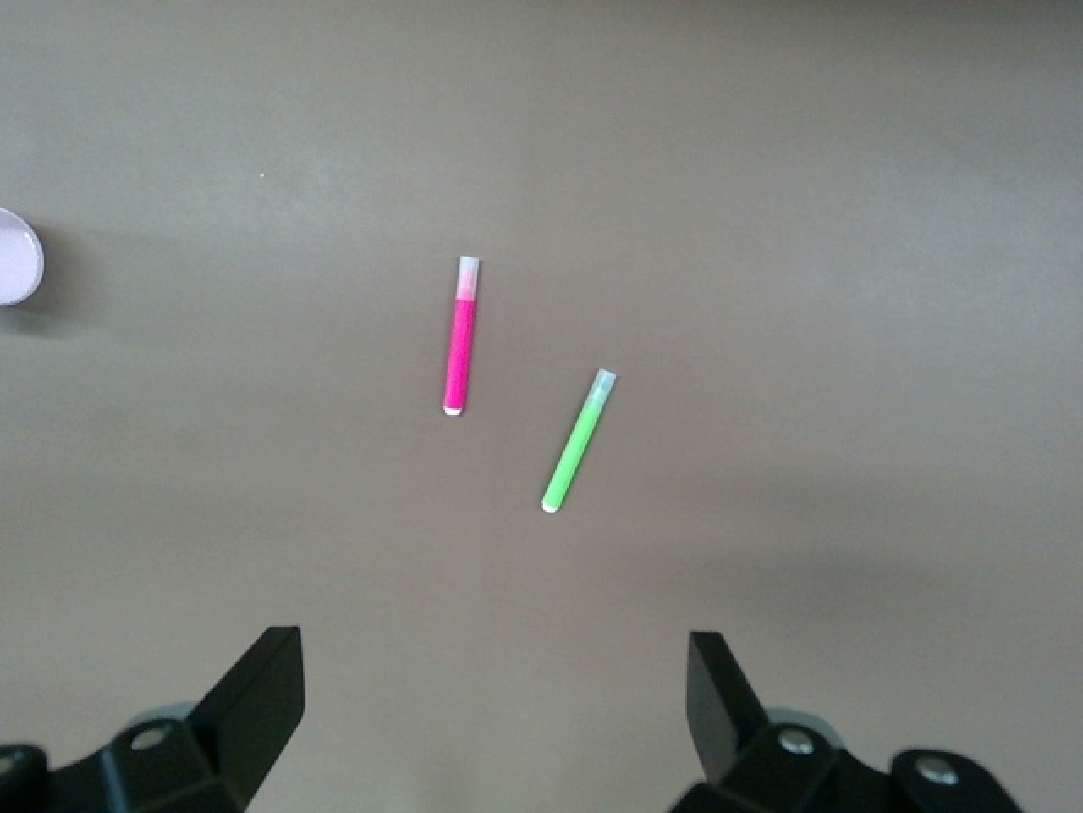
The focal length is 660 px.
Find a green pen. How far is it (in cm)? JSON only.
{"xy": [603, 381], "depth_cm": 55.0}
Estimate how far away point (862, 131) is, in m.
0.52
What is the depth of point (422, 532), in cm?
58.0
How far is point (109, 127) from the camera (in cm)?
52.9
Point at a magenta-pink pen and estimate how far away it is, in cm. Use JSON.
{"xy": [467, 263], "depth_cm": 53.8}
